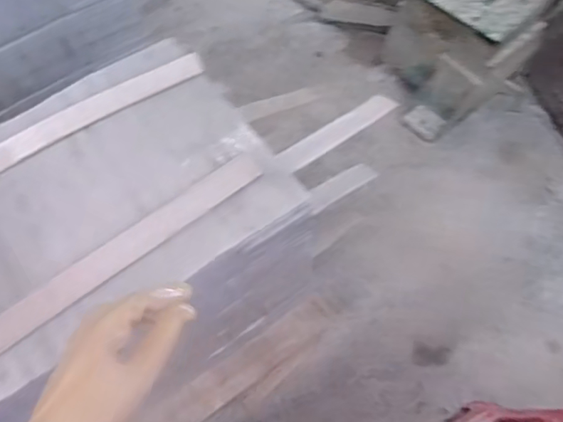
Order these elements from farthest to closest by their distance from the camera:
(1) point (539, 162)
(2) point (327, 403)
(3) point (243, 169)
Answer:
(1) point (539, 162), (2) point (327, 403), (3) point (243, 169)

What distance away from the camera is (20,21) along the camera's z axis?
0.657m

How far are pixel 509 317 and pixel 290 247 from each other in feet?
2.906

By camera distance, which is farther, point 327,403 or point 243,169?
point 327,403

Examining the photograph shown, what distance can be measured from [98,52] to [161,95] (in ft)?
0.763

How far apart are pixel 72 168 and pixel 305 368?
825 millimetres

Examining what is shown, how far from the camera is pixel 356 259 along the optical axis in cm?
140.5

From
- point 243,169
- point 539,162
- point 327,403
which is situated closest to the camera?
point 243,169

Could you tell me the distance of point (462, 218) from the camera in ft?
4.836

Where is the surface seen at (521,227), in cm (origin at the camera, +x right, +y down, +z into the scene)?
(62.0, 3.9, 149.7)

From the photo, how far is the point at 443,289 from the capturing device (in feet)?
4.586

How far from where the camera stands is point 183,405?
0.937 m

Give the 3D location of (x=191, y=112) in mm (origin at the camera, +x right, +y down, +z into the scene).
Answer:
(-114, -123, 636)

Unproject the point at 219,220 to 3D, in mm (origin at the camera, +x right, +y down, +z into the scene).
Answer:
(-71, 10, 572)

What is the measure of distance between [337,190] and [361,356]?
0.589 meters

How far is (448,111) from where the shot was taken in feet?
5.015

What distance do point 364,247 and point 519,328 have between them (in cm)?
40.2

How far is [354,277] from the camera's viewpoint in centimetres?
139.8

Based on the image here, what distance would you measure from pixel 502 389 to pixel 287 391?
49.5cm

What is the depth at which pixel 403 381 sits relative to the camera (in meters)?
1.311

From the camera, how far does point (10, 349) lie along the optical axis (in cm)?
49.4

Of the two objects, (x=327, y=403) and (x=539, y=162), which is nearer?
(x=327, y=403)
